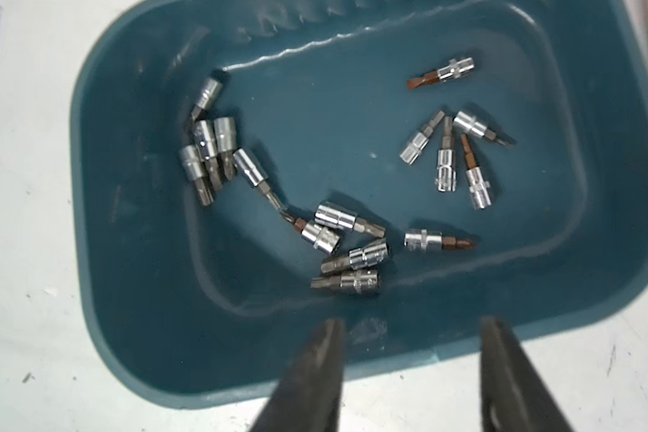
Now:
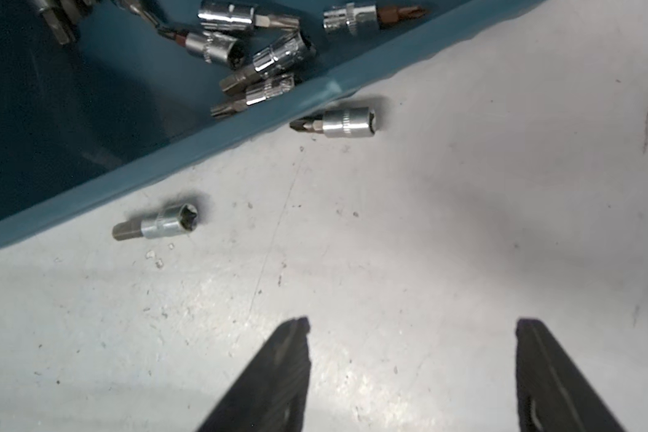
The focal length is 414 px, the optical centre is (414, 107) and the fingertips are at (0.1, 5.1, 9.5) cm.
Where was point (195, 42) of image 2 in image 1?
[309, 234]
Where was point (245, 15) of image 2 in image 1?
[348, 221]
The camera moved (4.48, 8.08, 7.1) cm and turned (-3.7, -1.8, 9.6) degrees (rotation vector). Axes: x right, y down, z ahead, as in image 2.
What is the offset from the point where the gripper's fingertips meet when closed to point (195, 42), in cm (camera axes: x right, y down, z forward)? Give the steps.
Same point in image 1: (309, 234)
Lens distortion: small, but non-square pixels can throw off triangulation
Depth by eye ≈ 16.2 cm
Right of the camera = (x - centre x) * depth / focal length = (195 - 414) * 16.2 / 414 = -8.6 cm
Down from the camera = (y - centre y) * depth / focal length = (42 - 107) * 16.2 / 414 = -2.5 cm
Offset = (right, down, depth) - fingertips = (-8.6, -2.5, 16.2) - (0.1, 5.1, 9.5) = (-8.7, -7.6, 6.7) cm
Between the fingers? no
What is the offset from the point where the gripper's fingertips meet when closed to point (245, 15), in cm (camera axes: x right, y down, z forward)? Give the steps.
Same point in image 1: (348, 221)
Lens distortion: small, but non-square pixels can throw off triangulation
Depth by eye ≈ 16.0 cm
Right of the camera ≈ -6.5 cm
Down from the camera ≈ -3.3 cm
Offset = (right, down, depth) - fingertips = (-6.5, -3.3, 16.0) - (0.1, 5.1, 9.5) = (-6.6, -8.4, 6.5) cm
Between the fingers? no
